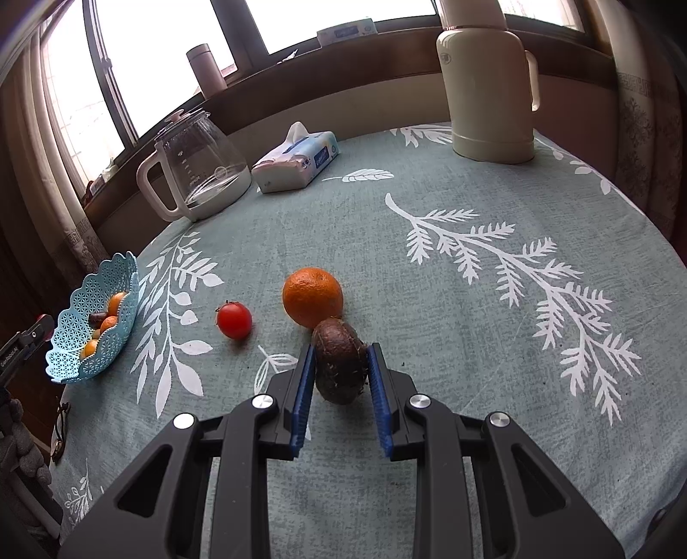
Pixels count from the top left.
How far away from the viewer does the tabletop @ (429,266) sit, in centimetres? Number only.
18.1

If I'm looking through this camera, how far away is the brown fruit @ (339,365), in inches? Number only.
4.3

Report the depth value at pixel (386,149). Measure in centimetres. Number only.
38.0

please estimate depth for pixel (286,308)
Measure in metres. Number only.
0.167

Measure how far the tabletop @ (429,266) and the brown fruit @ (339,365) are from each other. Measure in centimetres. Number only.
10.6

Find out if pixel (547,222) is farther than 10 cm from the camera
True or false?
True

